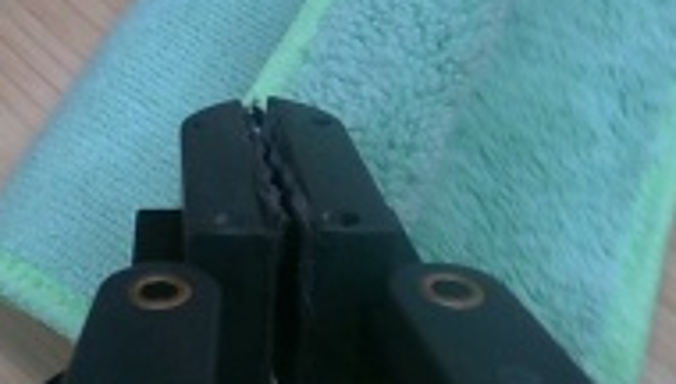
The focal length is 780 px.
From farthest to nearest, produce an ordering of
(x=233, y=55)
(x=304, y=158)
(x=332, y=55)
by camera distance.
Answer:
(x=233, y=55) → (x=332, y=55) → (x=304, y=158)

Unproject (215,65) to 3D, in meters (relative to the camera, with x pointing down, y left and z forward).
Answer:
(-0.029, 0.029, 0.176)

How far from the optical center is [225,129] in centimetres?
9.9

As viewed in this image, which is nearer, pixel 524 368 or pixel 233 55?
pixel 524 368

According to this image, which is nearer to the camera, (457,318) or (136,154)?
(457,318)

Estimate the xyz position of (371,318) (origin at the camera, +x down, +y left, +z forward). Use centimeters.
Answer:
(1.2, -0.3, 7.8)

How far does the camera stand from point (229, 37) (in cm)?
18.0

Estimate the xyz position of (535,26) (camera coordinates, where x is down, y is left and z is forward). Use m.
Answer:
(-0.040, -0.046, 0.195)

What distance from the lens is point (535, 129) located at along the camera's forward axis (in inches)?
7.17

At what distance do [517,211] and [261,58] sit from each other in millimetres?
65

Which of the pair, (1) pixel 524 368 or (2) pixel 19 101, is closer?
(1) pixel 524 368

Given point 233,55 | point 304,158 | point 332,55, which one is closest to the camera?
point 304,158

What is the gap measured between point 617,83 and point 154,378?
156 millimetres

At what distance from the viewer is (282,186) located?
0.293 ft

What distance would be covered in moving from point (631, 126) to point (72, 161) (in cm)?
12.3

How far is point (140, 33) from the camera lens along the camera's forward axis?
0.583 feet

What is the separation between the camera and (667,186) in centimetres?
18.2

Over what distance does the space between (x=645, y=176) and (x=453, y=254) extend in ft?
0.157

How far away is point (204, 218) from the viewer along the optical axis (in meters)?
0.078

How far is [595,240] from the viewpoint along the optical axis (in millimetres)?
173

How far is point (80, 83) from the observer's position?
173mm

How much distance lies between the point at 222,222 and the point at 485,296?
0.026 metres

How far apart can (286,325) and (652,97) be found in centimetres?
13.5
